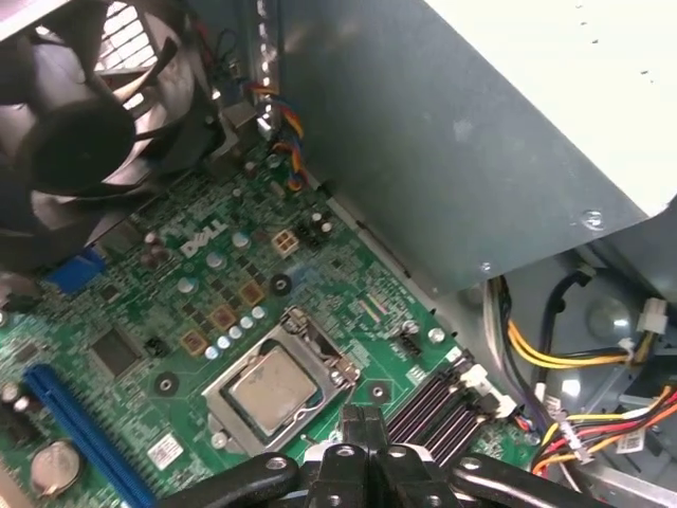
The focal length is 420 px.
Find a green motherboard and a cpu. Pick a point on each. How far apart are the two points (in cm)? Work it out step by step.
Green motherboard: at (201, 292), depth ≈ 21.7 cm
Cpu: at (274, 388), depth ≈ 20.5 cm
Gap across the image ≈ 6.1 cm
Depth gap = 21.7 - 20.5 = 1.2 cm
Straight-line distance = sqrt(gap across the image^2 + depth gap^2) = sqrt(6.1^2 + 1.2^2) = 6.2 cm
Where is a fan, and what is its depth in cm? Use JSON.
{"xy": [75, 115], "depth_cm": 11.6}
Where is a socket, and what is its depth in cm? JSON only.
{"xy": [217, 404], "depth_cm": 20.3}
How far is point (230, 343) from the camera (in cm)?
21.2
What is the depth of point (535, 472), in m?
0.195
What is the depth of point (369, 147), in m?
0.174
